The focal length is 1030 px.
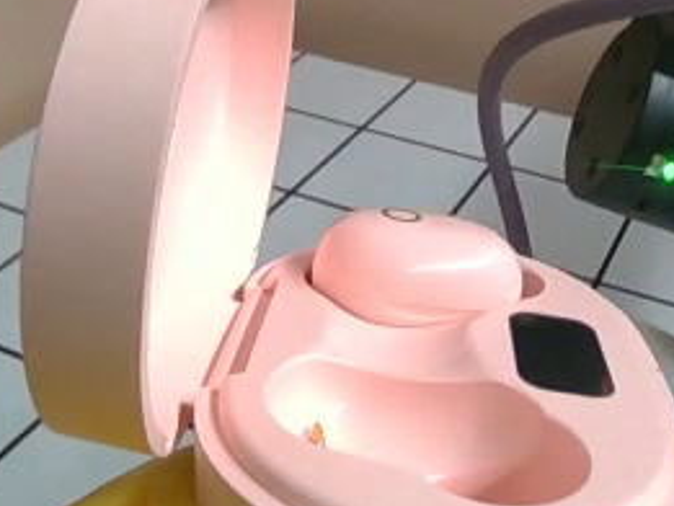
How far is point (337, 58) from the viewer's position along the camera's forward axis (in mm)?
889

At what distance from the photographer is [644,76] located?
279mm

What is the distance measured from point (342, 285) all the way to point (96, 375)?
26mm

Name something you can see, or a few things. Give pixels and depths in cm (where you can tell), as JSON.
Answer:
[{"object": "seated pink earbud", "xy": [404, 269], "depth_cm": 9.8}, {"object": "open pink case", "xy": [442, 481]}]

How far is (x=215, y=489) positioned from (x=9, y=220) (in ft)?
1.90

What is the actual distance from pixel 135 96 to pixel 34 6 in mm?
685

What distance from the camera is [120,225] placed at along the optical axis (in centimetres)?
7.6

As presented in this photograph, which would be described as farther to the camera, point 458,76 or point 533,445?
point 458,76

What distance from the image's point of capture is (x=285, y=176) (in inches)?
26.40

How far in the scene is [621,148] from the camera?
11.03 inches

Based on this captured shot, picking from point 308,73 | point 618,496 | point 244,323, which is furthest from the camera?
point 308,73

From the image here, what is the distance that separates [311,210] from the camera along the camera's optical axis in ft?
2.10

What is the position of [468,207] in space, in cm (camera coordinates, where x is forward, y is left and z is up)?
(65.1, -8.5, 3.0)

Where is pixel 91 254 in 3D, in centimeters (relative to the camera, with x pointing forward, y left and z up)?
(7.8, 1.8, 0.0)

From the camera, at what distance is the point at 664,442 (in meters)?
0.08

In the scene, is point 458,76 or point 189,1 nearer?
point 189,1

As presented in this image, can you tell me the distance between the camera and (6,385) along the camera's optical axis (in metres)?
0.51

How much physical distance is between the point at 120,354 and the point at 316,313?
0.02 metres
